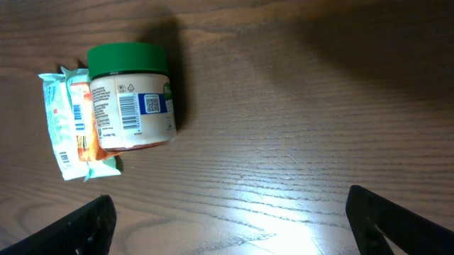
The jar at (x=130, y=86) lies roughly 13.1 centimetres from the fingertips.
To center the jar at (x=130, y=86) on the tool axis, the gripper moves 7.5 centimetres left and 2.5 centimetres up.
